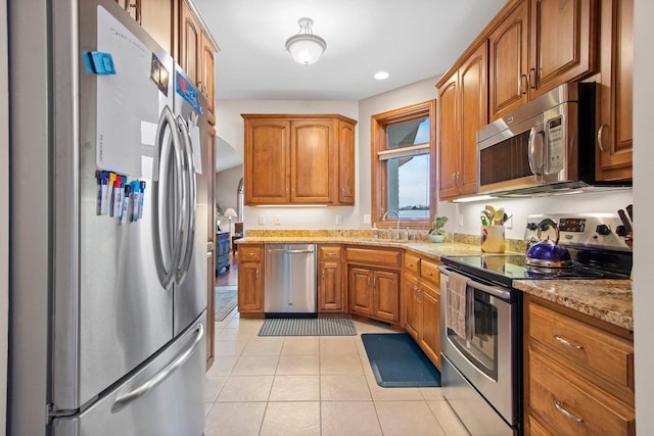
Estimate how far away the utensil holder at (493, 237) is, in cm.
227.7
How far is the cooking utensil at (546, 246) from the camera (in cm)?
152.6
